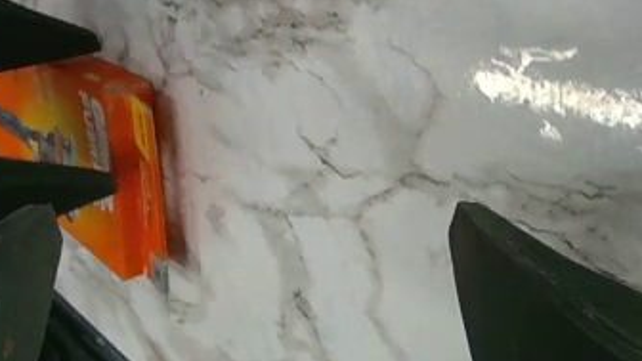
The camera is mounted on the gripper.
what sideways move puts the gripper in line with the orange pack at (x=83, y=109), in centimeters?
9 cm to the left.
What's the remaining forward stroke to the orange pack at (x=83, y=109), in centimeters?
About 16 cm.
